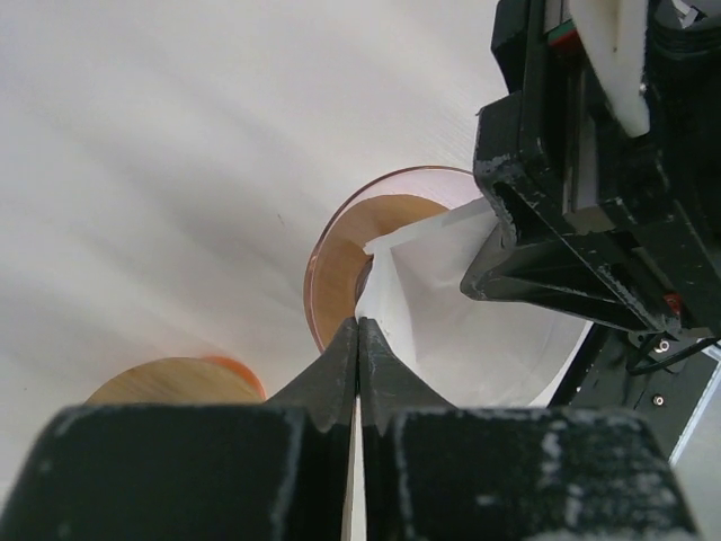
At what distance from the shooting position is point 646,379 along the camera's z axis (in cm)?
42.8

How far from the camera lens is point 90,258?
377mm

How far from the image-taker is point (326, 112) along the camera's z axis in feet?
1.347

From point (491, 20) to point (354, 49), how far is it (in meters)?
0.144

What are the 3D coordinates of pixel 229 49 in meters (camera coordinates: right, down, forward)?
(-0.124, -0.203, 0.404)

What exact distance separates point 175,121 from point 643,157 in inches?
15.66

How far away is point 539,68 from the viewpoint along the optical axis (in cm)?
9.6

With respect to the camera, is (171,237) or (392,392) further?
(171,237)

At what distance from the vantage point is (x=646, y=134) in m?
0.084

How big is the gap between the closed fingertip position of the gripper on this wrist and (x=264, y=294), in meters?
0.258

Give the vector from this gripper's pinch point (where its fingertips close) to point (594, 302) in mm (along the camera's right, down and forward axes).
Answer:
(89, -5, 17)

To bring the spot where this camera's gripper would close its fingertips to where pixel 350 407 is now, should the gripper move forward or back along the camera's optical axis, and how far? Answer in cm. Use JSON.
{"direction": "back", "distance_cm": 6.9}

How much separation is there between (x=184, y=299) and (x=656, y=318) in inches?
13.74

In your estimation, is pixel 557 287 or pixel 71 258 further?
pixel 71 258

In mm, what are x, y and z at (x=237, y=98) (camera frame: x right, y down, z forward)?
(-116, -156, 402)

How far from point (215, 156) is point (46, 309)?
7.63 inches

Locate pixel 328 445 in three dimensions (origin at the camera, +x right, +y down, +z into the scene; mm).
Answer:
(-4, 19, 47)

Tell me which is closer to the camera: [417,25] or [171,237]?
[171,237]

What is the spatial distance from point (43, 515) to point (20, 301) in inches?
16.96

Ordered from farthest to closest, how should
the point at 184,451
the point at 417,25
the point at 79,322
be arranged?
the point at 417,25 > the point at 79,322 > the point at 184,451

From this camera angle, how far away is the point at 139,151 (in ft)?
1.272

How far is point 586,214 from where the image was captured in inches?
3.64

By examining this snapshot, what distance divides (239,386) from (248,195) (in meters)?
0.200

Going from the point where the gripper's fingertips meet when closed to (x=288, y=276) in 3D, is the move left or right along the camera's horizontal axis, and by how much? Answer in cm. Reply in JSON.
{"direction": "left", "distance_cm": 6.5}

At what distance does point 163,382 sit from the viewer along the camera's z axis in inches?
9.65

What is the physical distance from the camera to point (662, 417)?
42.8 cm

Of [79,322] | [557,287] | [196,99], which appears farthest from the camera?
[196,99]
